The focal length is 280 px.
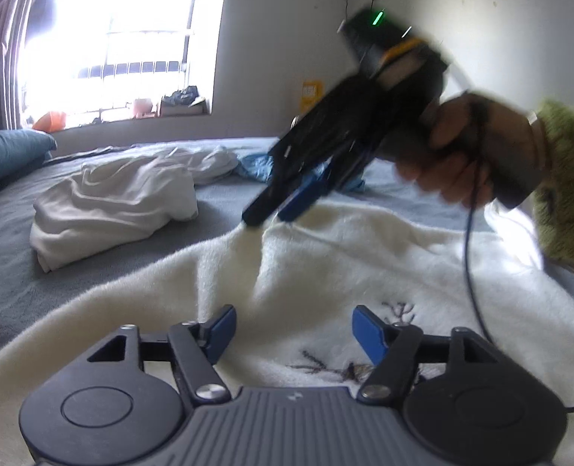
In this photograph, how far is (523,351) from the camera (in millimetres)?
138

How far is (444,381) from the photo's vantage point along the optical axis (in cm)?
5.7

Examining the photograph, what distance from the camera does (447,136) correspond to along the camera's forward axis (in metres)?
0.162

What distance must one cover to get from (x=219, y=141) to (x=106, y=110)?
1.638m

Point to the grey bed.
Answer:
(104, 258)

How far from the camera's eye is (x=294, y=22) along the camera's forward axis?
1.796m

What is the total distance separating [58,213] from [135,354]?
34.3cm

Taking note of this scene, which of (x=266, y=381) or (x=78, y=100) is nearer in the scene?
(x=266, y=381)

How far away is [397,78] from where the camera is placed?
153mm

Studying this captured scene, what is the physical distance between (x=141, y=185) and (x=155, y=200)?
0.044 m

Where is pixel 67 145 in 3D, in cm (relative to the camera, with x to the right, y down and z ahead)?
(-140.5, -57.9, 131.7)

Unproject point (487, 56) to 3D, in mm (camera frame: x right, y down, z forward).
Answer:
(1308, -1197, 1207)

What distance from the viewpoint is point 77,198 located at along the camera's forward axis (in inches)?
12.55

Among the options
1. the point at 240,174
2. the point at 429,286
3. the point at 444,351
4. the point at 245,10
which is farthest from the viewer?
the point at 245,10

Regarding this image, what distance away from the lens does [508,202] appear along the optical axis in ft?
0.555

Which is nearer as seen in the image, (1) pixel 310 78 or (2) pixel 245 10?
(2) pixel 245 10

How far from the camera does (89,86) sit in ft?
5.690

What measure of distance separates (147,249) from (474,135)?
1.052 ft
